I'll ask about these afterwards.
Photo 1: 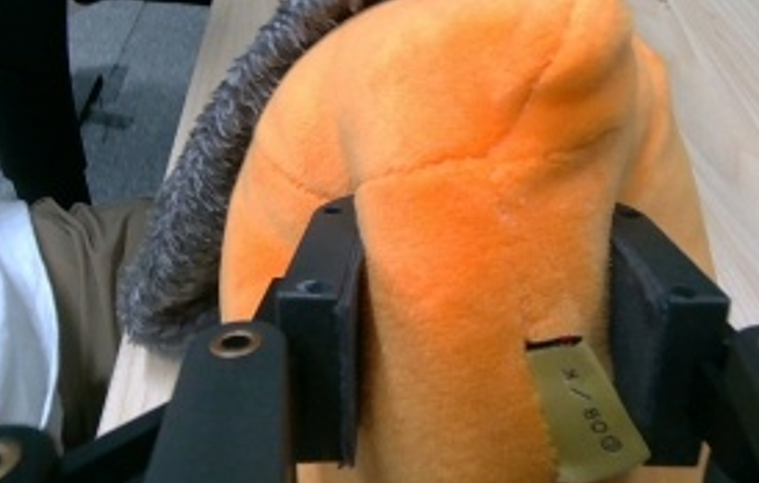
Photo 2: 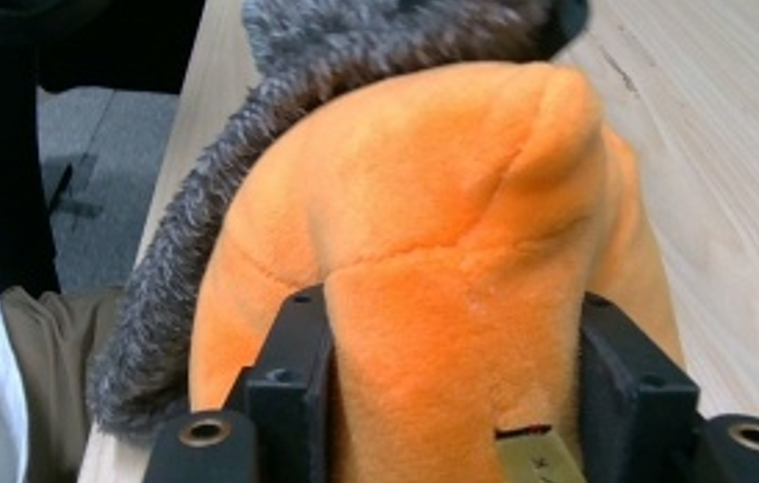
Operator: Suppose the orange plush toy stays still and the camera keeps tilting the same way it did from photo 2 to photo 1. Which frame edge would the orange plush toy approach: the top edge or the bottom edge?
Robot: The top edge.
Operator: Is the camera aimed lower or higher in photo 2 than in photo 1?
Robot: Higher.
